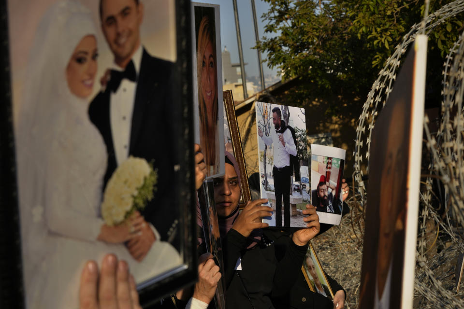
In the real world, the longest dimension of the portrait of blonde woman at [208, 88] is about 0.4 m.
